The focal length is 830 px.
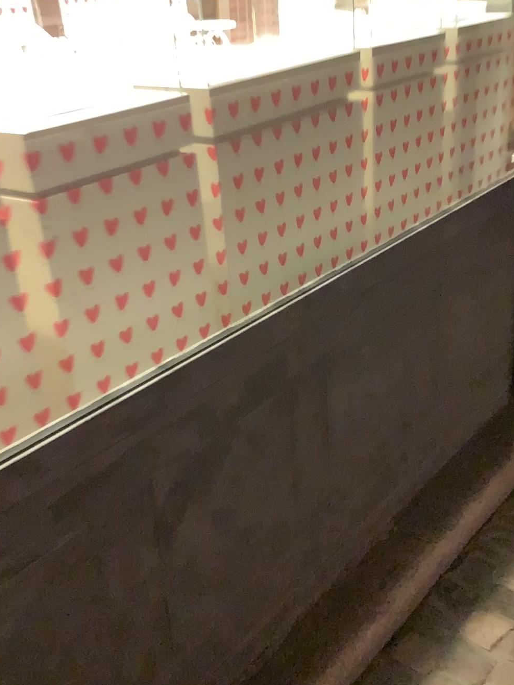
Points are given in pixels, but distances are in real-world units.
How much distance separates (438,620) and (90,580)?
0.91 meters

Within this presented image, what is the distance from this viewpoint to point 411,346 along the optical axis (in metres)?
1.87

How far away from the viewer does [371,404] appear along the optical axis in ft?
5.85

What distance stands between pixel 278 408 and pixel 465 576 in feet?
2.48

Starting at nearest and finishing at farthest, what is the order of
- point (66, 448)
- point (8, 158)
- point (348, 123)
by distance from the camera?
point (66, 448) → point (8, 158) → point (348, 123)

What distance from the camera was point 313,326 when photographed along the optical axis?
60.4 inches

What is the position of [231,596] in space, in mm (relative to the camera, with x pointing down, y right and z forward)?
(469, -47, 1539)

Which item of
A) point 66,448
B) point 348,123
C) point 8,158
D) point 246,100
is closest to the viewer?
point 66,448

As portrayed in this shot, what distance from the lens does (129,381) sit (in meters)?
1.24

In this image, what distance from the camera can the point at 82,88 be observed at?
1.42 metres

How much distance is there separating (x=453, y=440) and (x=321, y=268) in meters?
0.71

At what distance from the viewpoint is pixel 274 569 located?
1.64 m

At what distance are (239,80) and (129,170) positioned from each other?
325 millimetres

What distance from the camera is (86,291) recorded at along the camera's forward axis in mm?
1355

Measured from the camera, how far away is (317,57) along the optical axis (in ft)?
5.85

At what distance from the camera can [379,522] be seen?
1.94 m

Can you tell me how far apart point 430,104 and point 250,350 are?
107cm

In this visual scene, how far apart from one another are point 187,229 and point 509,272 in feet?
3.55

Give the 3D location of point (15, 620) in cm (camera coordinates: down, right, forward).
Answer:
(37, -32, 112)

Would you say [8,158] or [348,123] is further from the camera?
[348,123]

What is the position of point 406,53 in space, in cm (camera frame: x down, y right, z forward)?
(-71, 37, 202)

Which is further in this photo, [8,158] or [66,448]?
[8,158]
